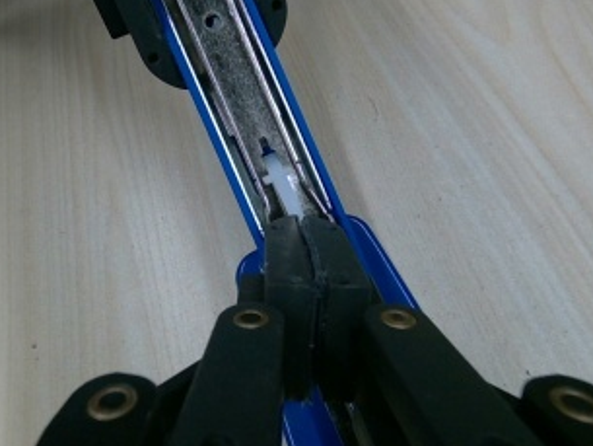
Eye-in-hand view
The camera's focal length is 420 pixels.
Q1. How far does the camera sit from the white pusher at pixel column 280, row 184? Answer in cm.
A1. 9.8 centimeters

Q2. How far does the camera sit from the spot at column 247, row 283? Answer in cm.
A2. 8.1 centimeters

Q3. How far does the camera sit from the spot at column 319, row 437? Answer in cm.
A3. 8.9 centimeters

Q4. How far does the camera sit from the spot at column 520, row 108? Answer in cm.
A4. 16.5 centimeters

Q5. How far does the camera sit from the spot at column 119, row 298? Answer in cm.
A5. 15.0 centimeters

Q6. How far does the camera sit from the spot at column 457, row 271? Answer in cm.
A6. 14.4 centimeters

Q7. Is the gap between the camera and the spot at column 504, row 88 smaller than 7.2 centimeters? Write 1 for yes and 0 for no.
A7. 0

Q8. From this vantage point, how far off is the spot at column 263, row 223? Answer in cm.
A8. 10.0 centimeters

